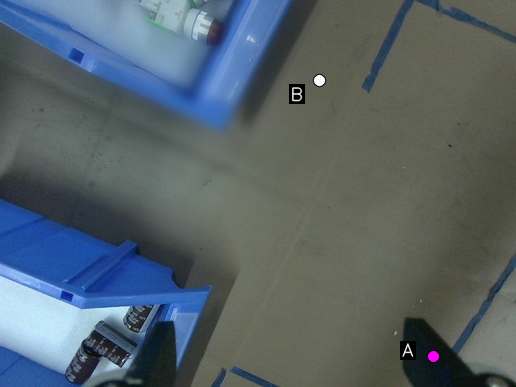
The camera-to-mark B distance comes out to 40.1 centimeters.
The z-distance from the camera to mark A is 11.8 centimeters.
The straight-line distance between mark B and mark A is 33.1 centimeters.
